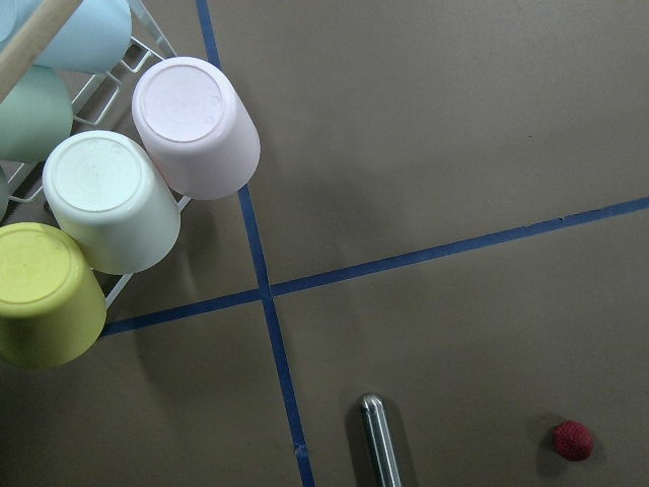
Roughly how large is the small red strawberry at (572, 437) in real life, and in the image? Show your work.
Actual span ~ 3.0 cm
Endpoints: (572, 421), (572, 461)
Span in pixels = 461 - 421 = 40 px
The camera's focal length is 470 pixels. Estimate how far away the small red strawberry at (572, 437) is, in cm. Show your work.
Distance from the camera = focal length * actual span / span in pixels = 470 * 3.0 / 40 = 35.2 cm
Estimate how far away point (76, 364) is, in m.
0.395
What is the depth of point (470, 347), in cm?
40.1
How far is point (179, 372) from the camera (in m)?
0.396
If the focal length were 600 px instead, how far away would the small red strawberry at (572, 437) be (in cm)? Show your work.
Distance from the camera = focal length * actual span / span in pixels = 600 * 3.0 / 40 = 45.0 cm
